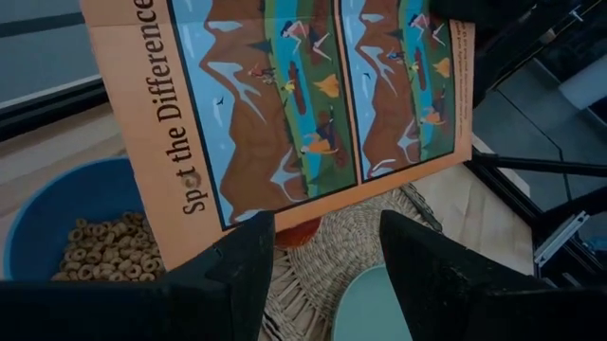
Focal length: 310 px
Relative to the camera, is the surface at column 56, row 133 nearer than the surface at column 26, row 258? (Y/N) N
I want to know how far the surface at column 437, row 286 is from the camera. Maybe 0.071 metres.
The surface at column 117, row 46 to the surface at column 292, row 232, how far? They're about 0.215 metres apart.
Along the camera's viewing axis, how much farther is the blue bowl at column 57, row 223 than the surface at column 291, row 47? by 0.038 metres
